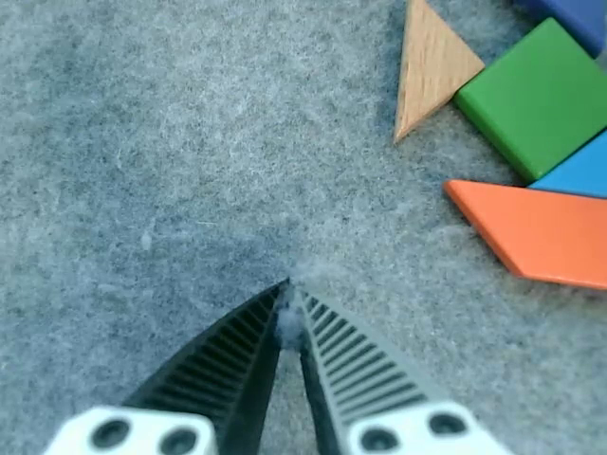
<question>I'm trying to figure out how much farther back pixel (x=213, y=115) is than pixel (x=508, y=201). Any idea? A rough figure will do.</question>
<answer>roughly 2 cm</answer>
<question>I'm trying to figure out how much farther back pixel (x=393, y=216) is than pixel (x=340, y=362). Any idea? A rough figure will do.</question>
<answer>roughly 4 cm</answer>
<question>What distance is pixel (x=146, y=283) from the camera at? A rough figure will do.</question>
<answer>roughly 14 cm</answer>
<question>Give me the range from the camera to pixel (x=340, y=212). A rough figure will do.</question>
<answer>roughly 13 cm</answer>
